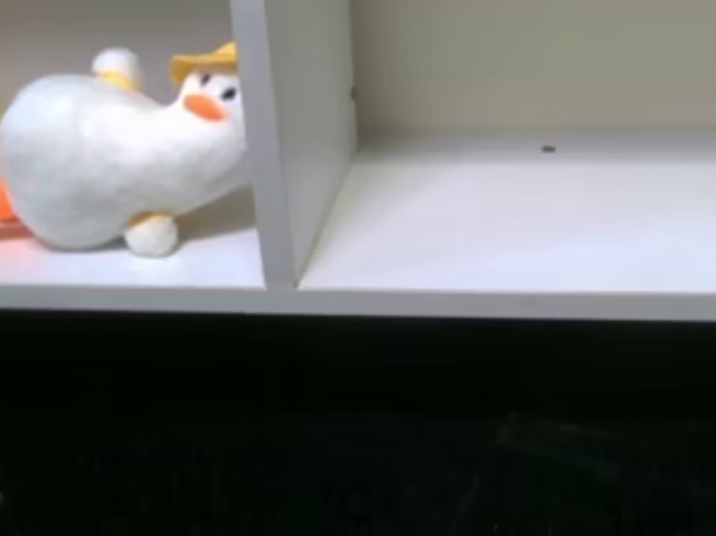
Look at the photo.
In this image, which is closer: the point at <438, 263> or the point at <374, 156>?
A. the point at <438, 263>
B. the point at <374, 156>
A

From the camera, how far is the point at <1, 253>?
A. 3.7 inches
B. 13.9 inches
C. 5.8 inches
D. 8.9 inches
B

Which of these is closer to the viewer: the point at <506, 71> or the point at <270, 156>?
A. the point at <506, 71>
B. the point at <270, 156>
B

